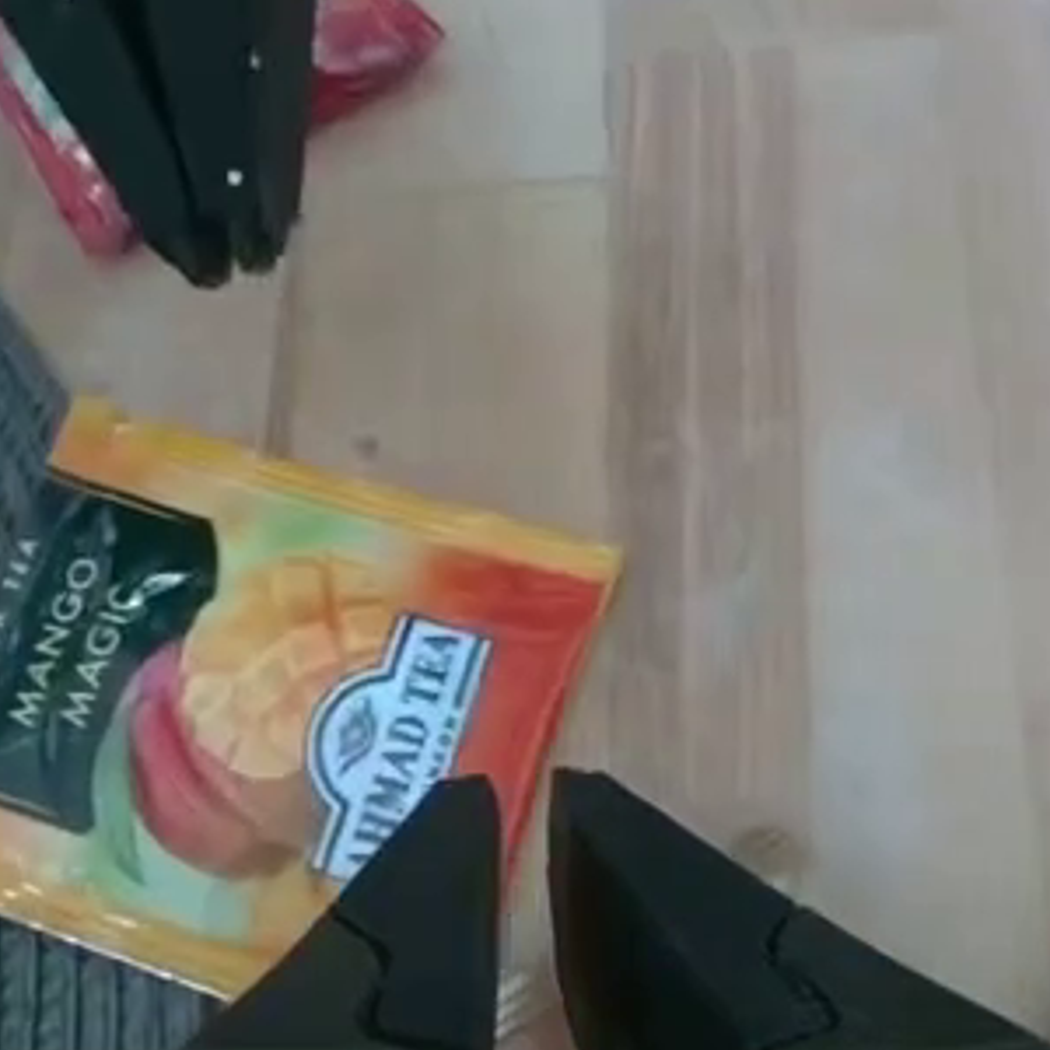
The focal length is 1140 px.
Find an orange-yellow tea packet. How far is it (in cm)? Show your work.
Pixel: (281, 642)
Edges: (152, 967), (328, 476)
Size in the image = √((328 − 152)² + (967 − 476)²) = 522 px
Physical size ≈ 6.6 cm
Distance = focal length × physical size / size in the image = 1140 × 6.6 / 522 = 14.4 cm
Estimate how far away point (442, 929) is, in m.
0.072
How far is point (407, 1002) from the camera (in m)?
0.063
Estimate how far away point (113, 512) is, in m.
0.156
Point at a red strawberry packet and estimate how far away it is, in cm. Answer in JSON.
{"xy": [376, 43], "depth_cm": 17.5}
